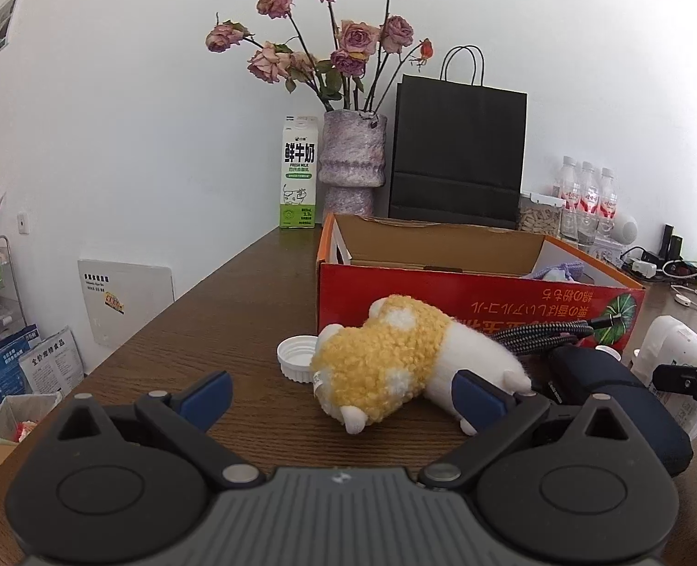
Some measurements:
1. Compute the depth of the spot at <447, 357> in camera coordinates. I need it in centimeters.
roughly 19.7 cm
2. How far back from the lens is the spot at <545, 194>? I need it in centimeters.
roughly 70.9 cm
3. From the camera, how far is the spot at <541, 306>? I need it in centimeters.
roughly 26.1 cm
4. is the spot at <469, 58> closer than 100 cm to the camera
yes
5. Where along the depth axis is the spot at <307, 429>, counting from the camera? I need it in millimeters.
roughly 191 mm
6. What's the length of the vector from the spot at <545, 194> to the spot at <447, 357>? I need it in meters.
roughly 0.705 m
